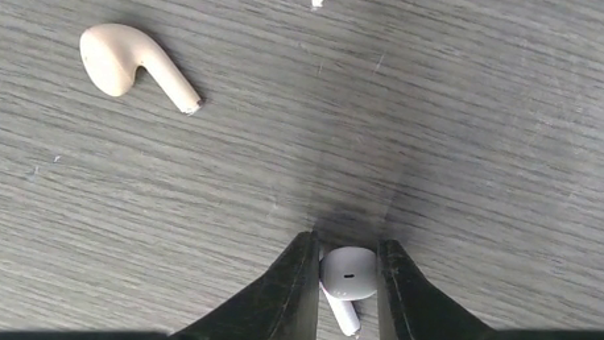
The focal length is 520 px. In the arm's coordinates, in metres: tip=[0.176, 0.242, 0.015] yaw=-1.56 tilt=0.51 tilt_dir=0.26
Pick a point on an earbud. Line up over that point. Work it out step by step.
Earbud: pixel (347, 268)
Where the gripper would land: (347, 254)
Error right in the picture: about 0.001 m
Error up in the picture: about -0.002 m
Picture right, in the arm's axes = (cos(yaw), sin(yaw)) = (cos(-1.56), sin(-1.56)) = (0.011, -1.000)
Picture up, in the arm's axes = (-sin(yaw), cos(yaw)) = (1.000, 0.011)
Move = error right * picture right + error up * picture up = 0.001 * (0.011, -1.000) + (-0.002) * (1.000, 0.011) = (-0.002, -0.001) m
Goal = tip + move = (0.176, 0.242) + (-0.002, -0.001) = (0.174, 0.241) m
Distance to move = sqrt((-0.002)^2 + (-0.001)^2) = 0.002 m
Lined up before moving (within 0.02 m)? 0.002 < 0.02, so yes
